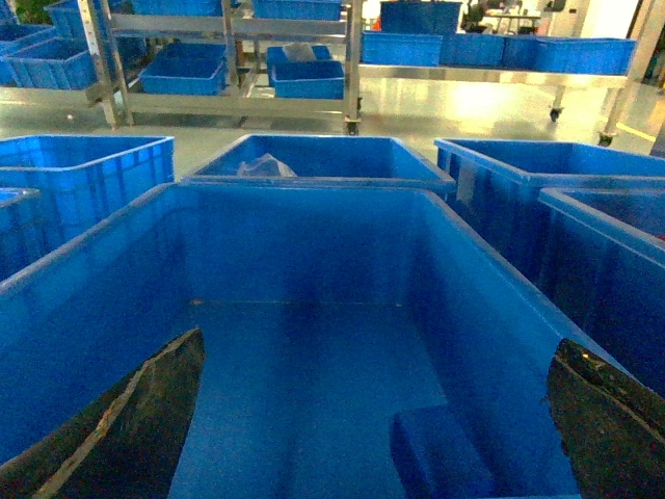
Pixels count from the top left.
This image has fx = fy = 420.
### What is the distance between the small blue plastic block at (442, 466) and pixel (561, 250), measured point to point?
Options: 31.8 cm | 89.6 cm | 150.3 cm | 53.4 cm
31.8 cm

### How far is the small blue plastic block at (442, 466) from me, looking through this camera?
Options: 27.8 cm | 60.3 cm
27.8 cm

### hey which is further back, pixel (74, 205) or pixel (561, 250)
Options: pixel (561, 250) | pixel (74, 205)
pixel (74, 205)

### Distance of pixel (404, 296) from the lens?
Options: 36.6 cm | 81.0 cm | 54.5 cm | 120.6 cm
54.5 cm

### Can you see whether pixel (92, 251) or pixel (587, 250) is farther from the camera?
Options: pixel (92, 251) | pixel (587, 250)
pixel (587, 250)

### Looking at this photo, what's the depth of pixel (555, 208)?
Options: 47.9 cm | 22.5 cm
47.9 cm

